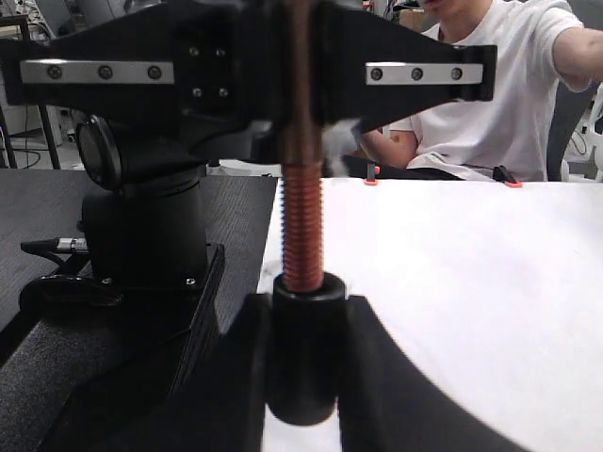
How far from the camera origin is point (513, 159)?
84.8cm

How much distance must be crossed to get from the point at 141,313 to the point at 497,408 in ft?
0.88

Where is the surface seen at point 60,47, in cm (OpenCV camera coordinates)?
(-6.8, -4.4, 12.7)

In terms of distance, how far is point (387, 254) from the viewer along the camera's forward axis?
1.515 feet

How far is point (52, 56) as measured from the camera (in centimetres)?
12.7

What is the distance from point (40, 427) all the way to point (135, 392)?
0.06m

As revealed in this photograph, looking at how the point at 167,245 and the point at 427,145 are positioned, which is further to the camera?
the point at 427,145

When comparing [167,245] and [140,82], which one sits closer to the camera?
[140,82]

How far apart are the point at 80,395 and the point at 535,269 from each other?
0.40 metres

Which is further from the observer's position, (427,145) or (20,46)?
(427,145)

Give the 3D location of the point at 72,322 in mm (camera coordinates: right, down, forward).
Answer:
(-184, 91, 359)

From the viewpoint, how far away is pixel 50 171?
66.0 cm

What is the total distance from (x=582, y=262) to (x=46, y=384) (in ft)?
1.56

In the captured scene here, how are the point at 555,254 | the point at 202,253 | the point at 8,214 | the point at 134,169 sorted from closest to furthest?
the point at 134,169, the point at 202,253, the point at 555,254, the point at 8,214

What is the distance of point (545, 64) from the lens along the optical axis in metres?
0.76

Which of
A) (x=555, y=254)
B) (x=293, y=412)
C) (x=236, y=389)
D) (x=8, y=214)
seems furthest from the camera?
(x=8, y=214)

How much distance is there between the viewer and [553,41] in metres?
0.72

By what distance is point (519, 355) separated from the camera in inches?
13.24

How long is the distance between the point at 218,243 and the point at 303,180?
14.48 inches

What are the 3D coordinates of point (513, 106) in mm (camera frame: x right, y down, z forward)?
(367, -177, 823)

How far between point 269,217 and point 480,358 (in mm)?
281

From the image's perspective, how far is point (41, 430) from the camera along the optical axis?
0.27 meters

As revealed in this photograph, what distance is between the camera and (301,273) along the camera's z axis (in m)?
0.11
